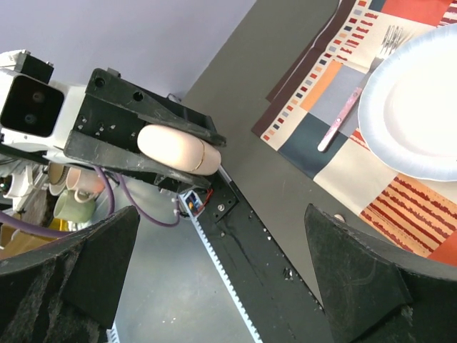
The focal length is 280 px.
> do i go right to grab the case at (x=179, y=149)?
no
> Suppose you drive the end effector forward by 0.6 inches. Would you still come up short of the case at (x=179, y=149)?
yes
